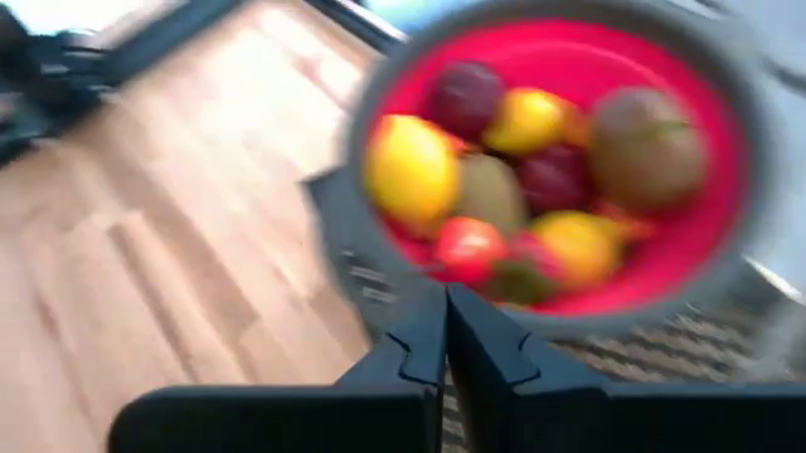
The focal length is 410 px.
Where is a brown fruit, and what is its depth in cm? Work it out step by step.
Location: (647, 157)
Edge pixels: (648, 88), (648, 212)
Span in pixels = 212 - 88 = 124 px
Actual span: about 6.1 cm
Distance = focal length * actual span / span in pixels = 410 * 6.1 / 124 = 20.2 cm
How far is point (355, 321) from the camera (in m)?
0.393
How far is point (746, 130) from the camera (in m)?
0.196
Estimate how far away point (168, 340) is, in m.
0.412
